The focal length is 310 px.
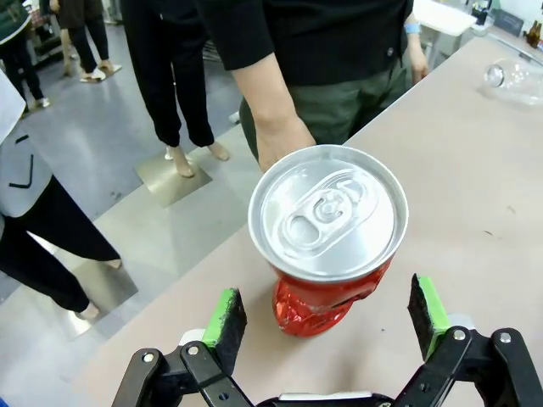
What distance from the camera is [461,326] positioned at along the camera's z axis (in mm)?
84

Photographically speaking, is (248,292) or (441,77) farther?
(441,77)

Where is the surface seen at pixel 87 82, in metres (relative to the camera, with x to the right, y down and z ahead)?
(-1.701, -1.160, 2.313)

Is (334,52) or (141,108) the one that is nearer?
(334,52)

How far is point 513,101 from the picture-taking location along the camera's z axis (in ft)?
1.386

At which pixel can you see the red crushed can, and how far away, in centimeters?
[327, 228], 9.4 centimeters

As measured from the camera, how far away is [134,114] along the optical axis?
1.889 metres

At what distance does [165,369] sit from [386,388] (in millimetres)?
142

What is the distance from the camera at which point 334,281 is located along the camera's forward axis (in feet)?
0.277

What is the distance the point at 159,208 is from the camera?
1.370 metres

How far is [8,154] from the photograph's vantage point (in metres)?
0.513

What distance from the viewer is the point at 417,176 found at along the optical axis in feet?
0.921

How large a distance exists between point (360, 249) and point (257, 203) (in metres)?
0.038

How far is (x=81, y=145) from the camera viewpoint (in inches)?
67.37

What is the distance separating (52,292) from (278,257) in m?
1.070

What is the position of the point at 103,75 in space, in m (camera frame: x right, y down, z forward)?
(-1.511, -1.190, 2.295)

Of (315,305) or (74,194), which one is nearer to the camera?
(315,305)

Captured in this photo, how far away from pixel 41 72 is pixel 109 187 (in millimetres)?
2726
